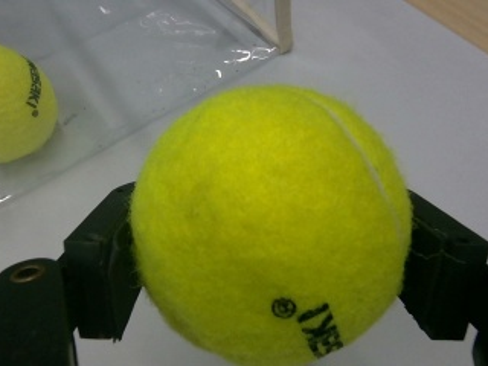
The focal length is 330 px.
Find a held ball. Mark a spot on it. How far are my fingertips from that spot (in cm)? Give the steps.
Where the fingertips would meet: pixel (257, 201), depth ≈ 11.2 cm
Held ball: pixel (267, 221), depth ≈ 6.0 cm
Ahead = object depth - fingertip depth = 6.0 - 11.2 = -5.2 cm
Right of the fingertips ≈ -0.2 cm
Down from the fingertips ≈ 0.1 cm
Straight-line distance = sqrt(ahead^2 + right^2 + down^2) = sqrt((-5.2)^2 + (-0.2)^2 + 0.1^2) = 5.2 cm
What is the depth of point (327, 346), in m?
0.07
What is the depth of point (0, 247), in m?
0.18
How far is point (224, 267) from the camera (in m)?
0.06
